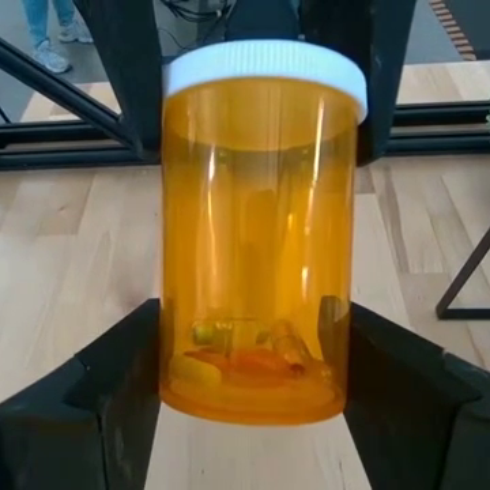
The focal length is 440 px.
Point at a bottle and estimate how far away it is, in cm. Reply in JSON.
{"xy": [264, 97], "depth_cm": 7.8}
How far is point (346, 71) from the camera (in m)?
0.083
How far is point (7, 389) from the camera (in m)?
0.382
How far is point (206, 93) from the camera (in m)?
0.081
